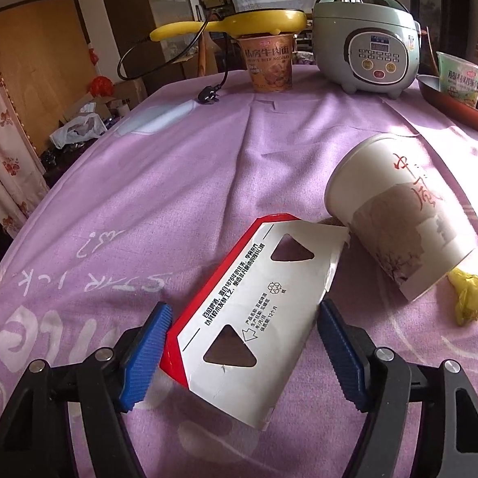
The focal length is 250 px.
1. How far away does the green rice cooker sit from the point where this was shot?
The range from the camera to the green rice cooker is 27.2 centimeters.
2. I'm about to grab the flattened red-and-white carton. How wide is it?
A gripper closing on the flattened red-and-white carton needs an opening of about 5.6 centimeters.
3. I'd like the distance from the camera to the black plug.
The camera sees the black plug at a depth of 41.0 centimeters.
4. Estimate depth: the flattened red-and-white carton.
The scene depth at the flattened red-and-white carton is 11.6 centimeters.
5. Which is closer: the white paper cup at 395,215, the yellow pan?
Of the white paper cup at 395,215 and the yellow pan, the camera is closer to the white paper cup.
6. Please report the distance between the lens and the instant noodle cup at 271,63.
The instant noodle cup at 271,63 lies at roughly 36.4 centimeters from the camera.
